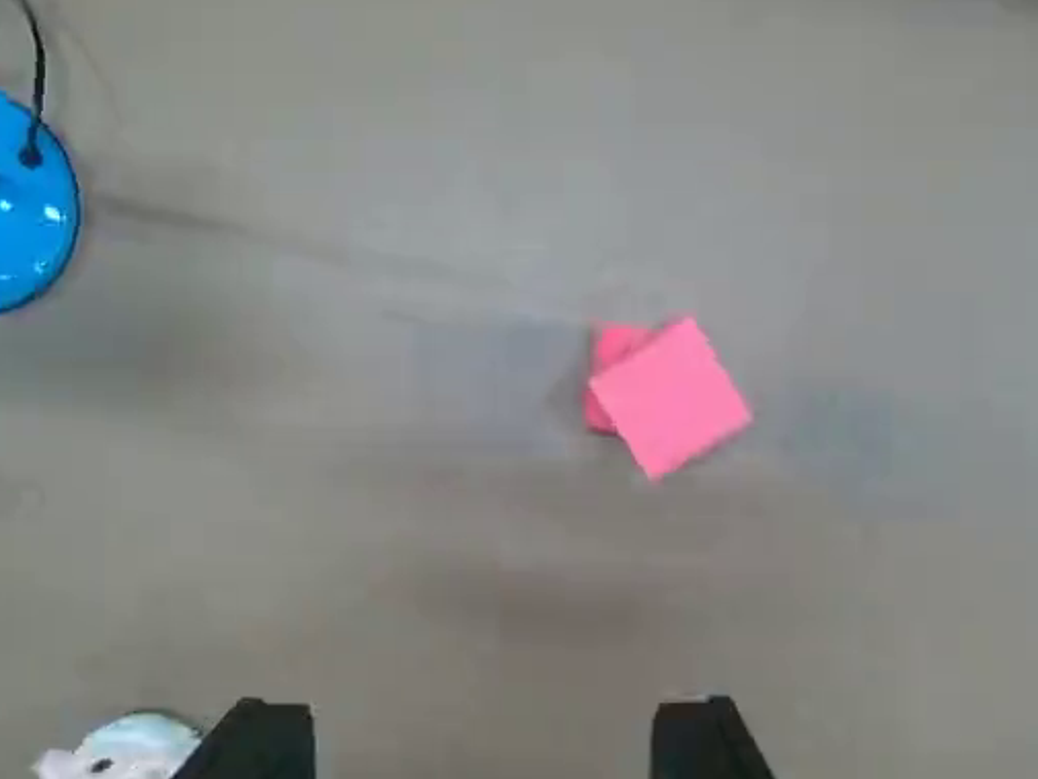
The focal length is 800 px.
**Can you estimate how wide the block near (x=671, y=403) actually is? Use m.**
0.062 m

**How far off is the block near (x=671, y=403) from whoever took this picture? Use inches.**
15.5 in

